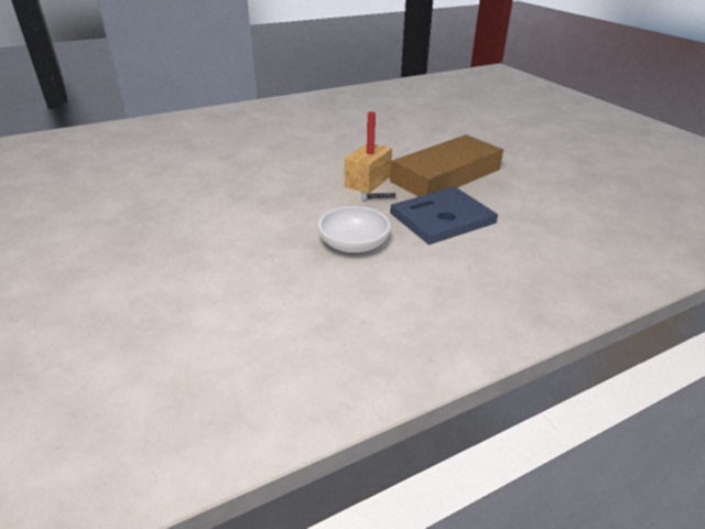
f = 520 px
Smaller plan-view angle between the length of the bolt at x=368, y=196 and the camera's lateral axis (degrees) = 5 deg
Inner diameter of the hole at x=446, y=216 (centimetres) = 2.6 cm
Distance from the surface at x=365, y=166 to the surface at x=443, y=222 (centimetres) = 15.8 cm
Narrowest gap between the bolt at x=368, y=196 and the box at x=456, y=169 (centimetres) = 3.1 cm
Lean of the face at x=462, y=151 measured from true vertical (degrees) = 90 deg
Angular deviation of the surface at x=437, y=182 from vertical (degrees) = 1 deg
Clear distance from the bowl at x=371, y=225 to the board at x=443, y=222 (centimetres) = 3.9 cm
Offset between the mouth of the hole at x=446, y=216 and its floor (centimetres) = 1.2 cm
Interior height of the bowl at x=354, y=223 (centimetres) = 2.5 cm
